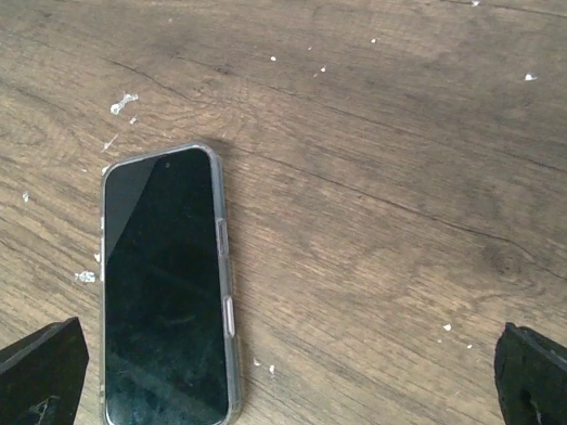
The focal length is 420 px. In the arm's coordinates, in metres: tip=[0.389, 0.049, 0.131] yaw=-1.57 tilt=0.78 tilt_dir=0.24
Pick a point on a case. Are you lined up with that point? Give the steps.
Case: pixel (217, 167)
Where the gripper would land, going straight down: (352, 343)
Offset right in the picture ≈ -0.070 m
Offset up in the picture ≈ 0.093 m
Picture right, in the arm's axes = (cos(yaw), sin(yaw)) = (cos(-1.57), sin(-1.57)) = (0.001, -1.000)
Picture up, in the arm's axes = (-sin(yaw), cos(yaw)) = (1.000, 0.001)
Move = offset right * picture right + offset up * picture up = -0.070 * (0.001, -1.000) + 0.093 * (1.000, 0.001) = (0.093, 0.070) m
Goal = tip + move = (0.389, 0.049) + (0.093, 0.070) = (0.482, 0.119) m
Length of the move = sqrt(0.093^2 + 0.070^2) = 0.116 m
Lined up (within 0.02 m)? 0.116 >= 0.02, so no
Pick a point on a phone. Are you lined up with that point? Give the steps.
Phone: pixel (170, 381)
Where the gripper would land, going straight down: (352, 343)
Offset right in the picture ≈ -0.090 m
Offset up in the picture ≈ -0.018 m
Picture right, in the arm's axes = (cos(yaw), sin(yaw)) = (cos(-1.57), sin(-1.57)) = (0.001, -1.000)
Picture up, in the arm's axes = (-sin(yaw), cos(yaw)) = (1.000, 0.001)
Move = offset right * picture right + offset up * picture up = -0.090 * (0.001, -1.000) + (-0.018) * (1.000, 0.001) = (-0.018, 0.090) m
Goal = tip + move = (0.389, 0.049) + (-0.018, 0.090) = (0.371, 0.139) m
Length of the move = sqrt((-0.018)^2 + 0.090^2) = 0.092 m
Lined up (within 0.02 m)? 0.092 >= 0.02, so no
